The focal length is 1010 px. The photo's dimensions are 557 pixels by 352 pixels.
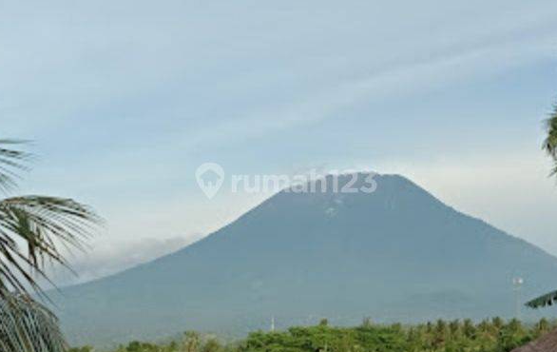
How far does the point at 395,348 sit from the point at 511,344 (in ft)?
14.9

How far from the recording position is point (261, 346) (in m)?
19.8

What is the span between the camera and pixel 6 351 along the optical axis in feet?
14.5

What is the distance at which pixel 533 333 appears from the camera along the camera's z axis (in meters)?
16.7

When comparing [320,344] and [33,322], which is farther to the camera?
[320,344]

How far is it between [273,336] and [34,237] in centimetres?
1642

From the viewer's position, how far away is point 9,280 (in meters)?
4.45

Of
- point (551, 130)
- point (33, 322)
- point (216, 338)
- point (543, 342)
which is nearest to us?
point (33, 322)

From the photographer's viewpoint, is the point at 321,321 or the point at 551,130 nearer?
the point at 551,130

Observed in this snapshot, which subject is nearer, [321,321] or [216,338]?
[216,338]

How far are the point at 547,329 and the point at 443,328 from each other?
3.33m

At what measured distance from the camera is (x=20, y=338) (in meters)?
4.46

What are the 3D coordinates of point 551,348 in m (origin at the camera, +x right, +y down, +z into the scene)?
(1.73, 1.09, 6.34)

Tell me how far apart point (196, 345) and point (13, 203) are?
41.8ft

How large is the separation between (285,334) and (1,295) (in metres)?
16.7

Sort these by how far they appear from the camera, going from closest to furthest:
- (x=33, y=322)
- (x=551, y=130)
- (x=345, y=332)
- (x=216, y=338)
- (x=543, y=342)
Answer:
(x=33, y=322), (x=543, y=342), (x=551, y=130), (x=216, y=338), (x=345, y=332)

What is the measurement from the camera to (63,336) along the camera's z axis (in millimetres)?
4618

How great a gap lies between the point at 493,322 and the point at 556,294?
5653 mm

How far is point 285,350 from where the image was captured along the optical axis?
65.4 feet

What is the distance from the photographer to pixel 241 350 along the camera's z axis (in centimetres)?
1926

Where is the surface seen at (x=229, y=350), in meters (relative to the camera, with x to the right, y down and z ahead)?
(-0.88, 3.15, 18.21)

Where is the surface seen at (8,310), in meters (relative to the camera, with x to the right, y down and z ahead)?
(-1.18, 0.59, 4.42)

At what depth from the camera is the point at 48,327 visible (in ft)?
14.9
